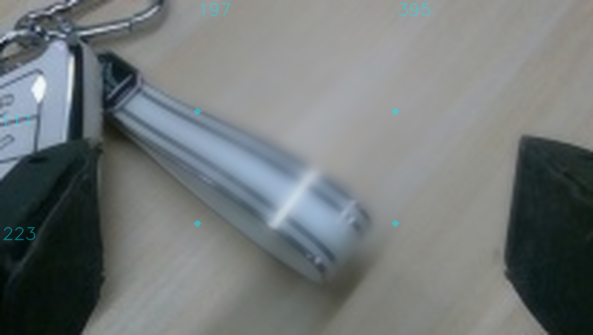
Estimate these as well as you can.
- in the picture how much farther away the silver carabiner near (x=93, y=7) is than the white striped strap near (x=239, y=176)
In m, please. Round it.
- 0.04 meters
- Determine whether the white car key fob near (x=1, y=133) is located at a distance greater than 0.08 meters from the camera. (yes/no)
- Yes
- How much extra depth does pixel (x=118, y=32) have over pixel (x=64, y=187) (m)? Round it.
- 0.09 meters
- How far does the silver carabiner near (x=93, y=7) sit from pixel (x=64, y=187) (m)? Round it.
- 0.12 meters
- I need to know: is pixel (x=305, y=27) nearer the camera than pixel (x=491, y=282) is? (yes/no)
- No
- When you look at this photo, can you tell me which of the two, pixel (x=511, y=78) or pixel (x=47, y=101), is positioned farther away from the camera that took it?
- Pixel (x=511, y=78)
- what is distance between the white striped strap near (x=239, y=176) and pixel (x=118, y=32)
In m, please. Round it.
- 0.07 meters
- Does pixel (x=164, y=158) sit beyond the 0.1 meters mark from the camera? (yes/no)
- Yes
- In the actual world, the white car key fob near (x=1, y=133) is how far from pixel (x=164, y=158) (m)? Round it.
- 0.04 meters
